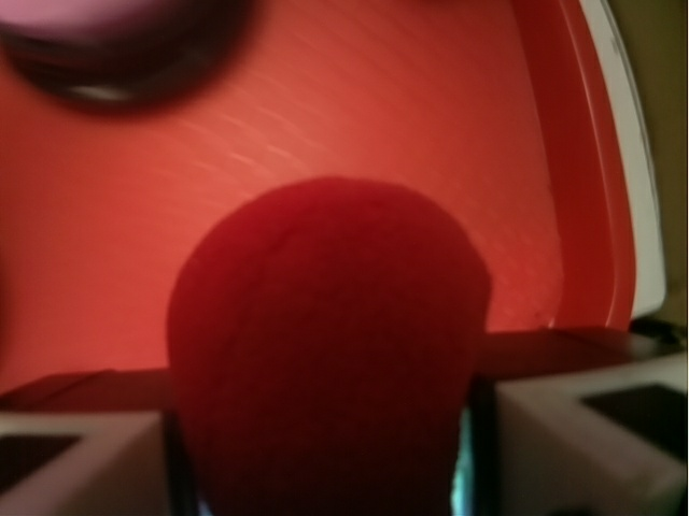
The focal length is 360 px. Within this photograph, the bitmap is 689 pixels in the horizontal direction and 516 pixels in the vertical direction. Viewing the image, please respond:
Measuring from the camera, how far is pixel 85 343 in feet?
0.344

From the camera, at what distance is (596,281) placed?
4.42 inches

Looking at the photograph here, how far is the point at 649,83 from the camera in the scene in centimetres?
13.2

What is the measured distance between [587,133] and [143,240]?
142mm

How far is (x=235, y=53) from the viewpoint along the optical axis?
0.339 ft

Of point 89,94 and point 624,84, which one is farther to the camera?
point 624,84

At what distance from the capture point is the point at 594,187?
0.354 ft

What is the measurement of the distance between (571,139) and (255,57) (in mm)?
104

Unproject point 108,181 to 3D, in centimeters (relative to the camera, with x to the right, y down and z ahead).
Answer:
(-6.5, -2.4, 10.3)

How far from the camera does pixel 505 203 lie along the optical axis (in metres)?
0.118

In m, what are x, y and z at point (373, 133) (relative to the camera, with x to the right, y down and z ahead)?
(0.014, -0.041, 0.112)

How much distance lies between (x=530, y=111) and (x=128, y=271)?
0.466 ft

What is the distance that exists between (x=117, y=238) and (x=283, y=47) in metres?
0.077

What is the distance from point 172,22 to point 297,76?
0.038 metres

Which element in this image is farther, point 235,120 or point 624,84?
point 624,84

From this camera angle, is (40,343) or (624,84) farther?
(624,84)

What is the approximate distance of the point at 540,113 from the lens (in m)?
0.117

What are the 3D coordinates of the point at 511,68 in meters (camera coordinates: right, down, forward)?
(0.064, -0.068, 0.118)

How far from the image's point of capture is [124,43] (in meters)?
0.083

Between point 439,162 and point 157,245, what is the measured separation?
93 millimetres

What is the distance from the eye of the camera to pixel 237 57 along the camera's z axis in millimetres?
104
